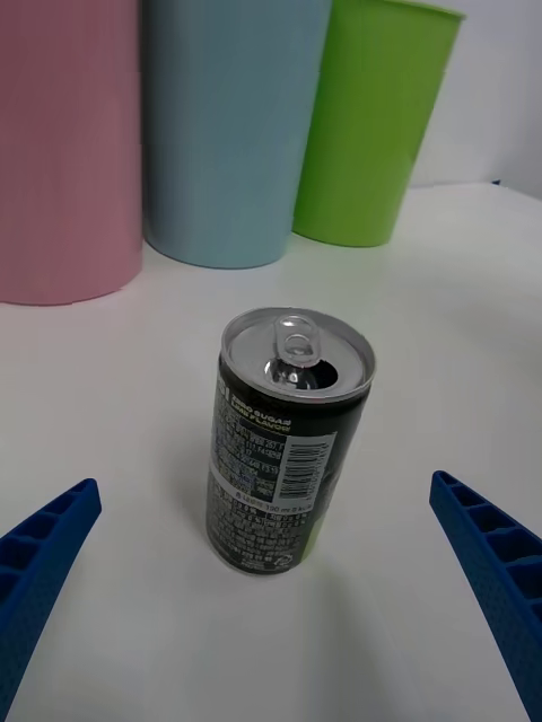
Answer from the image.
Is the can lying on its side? No, the can is standing upright.
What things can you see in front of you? A can and three bins
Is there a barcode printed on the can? Yes, there is a barcode on its side.
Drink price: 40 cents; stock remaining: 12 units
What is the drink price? 40 cents
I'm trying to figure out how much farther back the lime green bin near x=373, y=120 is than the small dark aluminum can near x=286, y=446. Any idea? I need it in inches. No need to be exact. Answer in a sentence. Along the optical axis, the lime green bin near x=373, y=120 is offset behind the small dark aluminum can near x=286, y=446 by 11 inches.
